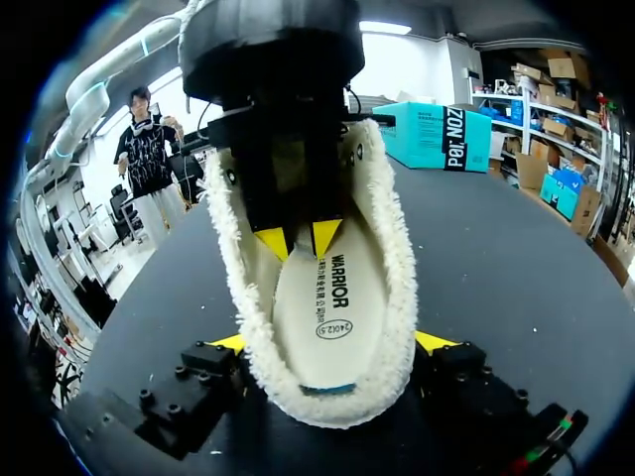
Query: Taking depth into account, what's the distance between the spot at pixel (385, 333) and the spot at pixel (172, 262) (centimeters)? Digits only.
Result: 25.6
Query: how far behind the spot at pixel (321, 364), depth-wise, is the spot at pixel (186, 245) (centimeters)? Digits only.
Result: 16.3
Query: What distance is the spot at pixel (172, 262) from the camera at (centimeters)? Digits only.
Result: 20.4
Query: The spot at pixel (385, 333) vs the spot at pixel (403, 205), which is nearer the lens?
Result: spot at pixel (385, 333)
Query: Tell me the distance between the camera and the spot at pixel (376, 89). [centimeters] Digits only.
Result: 228.5
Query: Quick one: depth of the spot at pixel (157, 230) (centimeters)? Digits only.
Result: 139.6
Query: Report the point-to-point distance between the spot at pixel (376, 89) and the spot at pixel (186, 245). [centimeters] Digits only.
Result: 324.0
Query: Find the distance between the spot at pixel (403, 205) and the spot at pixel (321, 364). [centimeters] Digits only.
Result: 22.2
